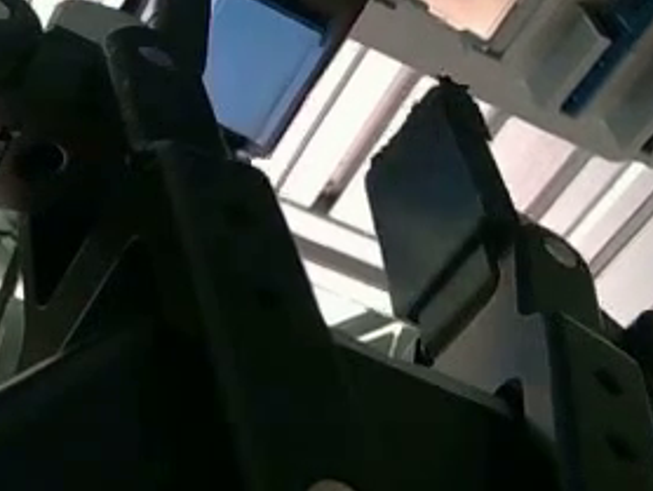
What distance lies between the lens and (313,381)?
3.03 inches

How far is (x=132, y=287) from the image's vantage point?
0.091m

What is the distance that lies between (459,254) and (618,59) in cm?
21.1

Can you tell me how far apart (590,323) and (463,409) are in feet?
0.088

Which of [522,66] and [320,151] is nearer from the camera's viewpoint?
[522,66]

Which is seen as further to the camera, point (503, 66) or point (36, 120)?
point (503, 66)

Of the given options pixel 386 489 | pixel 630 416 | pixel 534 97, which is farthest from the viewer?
pixel 534 97

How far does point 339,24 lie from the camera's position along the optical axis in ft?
0.551

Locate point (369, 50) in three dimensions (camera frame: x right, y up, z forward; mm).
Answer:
(16, 73, 345)

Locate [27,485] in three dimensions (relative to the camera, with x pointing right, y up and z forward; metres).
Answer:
(-0.021, -0.016, 0.066)

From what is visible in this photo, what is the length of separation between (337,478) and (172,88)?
0.174ft

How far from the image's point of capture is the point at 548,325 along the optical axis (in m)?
0.103

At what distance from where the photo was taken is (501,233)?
0.411 feet

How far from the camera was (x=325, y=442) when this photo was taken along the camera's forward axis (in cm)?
7.2

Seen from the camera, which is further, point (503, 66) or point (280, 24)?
point (503, 66)

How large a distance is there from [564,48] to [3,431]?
0.292 m

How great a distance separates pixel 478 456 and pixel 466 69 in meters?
0.267

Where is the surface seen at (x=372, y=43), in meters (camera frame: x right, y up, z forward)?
(0.017, 0.073, 0.334)

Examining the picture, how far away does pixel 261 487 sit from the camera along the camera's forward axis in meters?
0.066

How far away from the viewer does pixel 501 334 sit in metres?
0.111

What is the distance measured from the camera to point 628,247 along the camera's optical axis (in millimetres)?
411

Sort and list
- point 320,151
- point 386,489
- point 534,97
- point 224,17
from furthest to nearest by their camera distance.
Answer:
point 320,151
point 534,97
point 224,17
point 386,489
